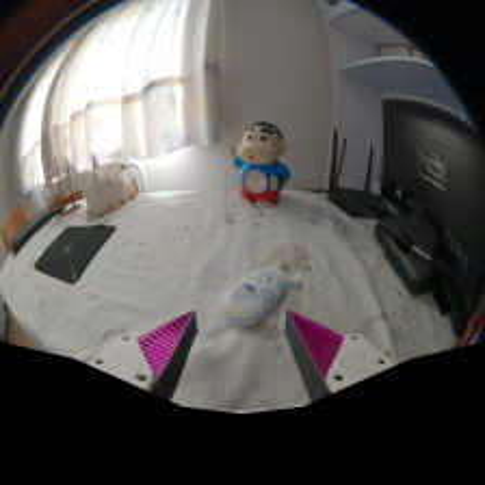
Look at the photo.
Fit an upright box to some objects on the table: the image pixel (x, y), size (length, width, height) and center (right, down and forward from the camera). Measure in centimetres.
- white computer mouse: [256, 295]; [10.6, 5.5, 1.8]; [2.0, 7.2, 25.4] cm

